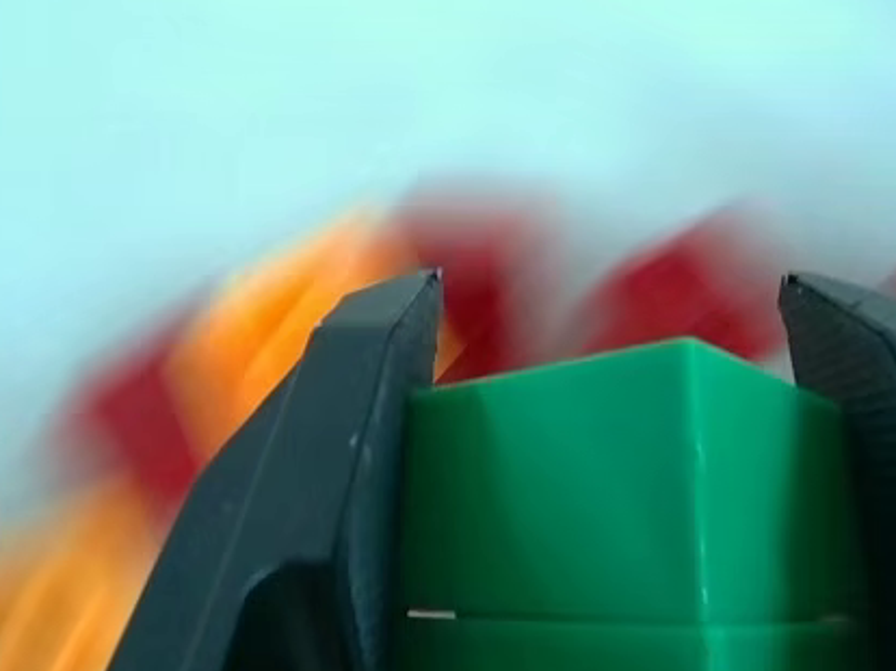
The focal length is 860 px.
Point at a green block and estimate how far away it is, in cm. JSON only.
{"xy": [659, 483], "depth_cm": 6.4}
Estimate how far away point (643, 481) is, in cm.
6.5
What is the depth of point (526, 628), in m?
0.07
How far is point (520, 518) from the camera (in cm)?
6.9
